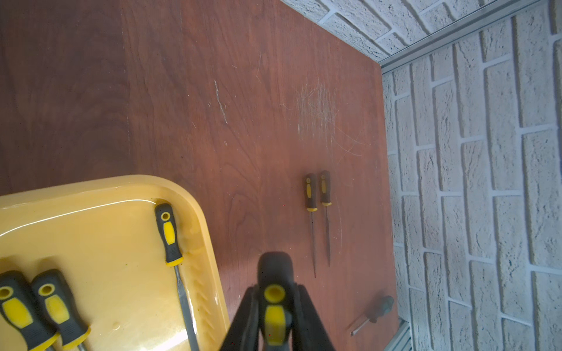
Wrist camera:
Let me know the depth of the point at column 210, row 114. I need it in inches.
9.9 in
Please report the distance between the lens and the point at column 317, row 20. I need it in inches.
16.4 in
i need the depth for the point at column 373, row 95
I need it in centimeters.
52.8 cm
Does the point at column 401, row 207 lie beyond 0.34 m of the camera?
yes
